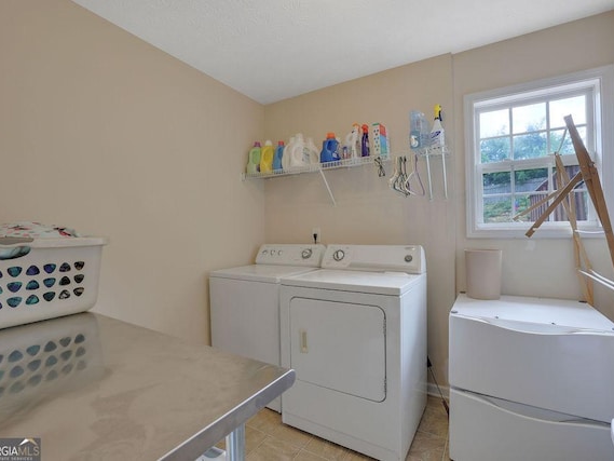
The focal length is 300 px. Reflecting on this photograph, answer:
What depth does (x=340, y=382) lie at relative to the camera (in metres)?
1.64

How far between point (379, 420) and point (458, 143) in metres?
1.84

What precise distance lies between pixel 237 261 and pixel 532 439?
2.16 meters

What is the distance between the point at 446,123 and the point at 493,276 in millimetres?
1107

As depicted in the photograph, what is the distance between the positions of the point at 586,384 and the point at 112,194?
2525 millimetres

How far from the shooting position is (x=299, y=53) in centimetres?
207

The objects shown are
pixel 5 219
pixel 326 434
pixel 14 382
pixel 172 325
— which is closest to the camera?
pixel 14 382

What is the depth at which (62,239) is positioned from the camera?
1.10 meters

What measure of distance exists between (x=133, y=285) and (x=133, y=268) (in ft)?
0.34

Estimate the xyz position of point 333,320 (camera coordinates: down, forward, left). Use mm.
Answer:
(499, 1647, -152)

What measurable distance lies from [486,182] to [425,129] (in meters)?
0.58

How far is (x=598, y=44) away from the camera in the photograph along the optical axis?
1.67 m

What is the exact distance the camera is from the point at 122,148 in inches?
71.2

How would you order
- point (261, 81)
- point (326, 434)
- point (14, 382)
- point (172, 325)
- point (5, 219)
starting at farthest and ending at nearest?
1. point (261, 81)
2. point (172, 325)
3. point (326, 434)
4. point (5, 219)
5. point (14, 382)

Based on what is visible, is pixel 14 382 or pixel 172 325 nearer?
pixel 14 382

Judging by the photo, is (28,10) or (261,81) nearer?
(28,10)

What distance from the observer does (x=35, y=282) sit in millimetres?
1044

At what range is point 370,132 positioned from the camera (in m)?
2.22

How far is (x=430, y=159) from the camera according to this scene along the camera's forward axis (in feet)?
6.92

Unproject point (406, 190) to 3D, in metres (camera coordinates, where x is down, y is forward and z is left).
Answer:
(-0.28, 2.07, -0.70)

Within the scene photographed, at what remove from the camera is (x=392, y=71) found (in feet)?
7.44

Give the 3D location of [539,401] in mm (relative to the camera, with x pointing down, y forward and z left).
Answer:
(766, 1295, -1043)

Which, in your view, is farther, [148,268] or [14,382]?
[148,268]
